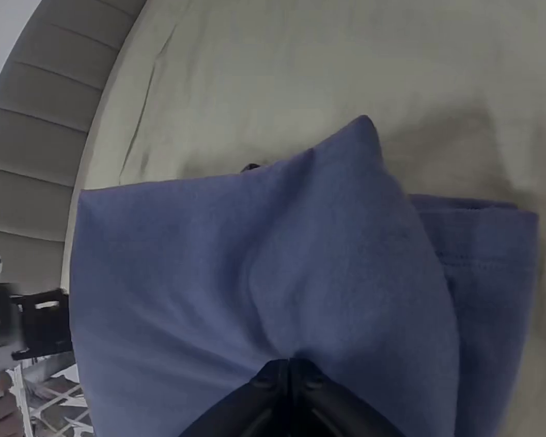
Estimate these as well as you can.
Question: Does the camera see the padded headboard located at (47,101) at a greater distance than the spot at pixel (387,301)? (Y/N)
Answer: Y

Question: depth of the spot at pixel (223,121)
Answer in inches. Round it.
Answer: 8 in

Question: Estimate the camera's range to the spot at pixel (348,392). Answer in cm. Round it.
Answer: 7 cm

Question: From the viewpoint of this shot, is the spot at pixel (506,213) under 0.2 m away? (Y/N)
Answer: Y

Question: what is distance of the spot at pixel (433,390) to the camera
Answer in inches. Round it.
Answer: 3 in

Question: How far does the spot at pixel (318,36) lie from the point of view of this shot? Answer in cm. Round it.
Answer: 16 cm

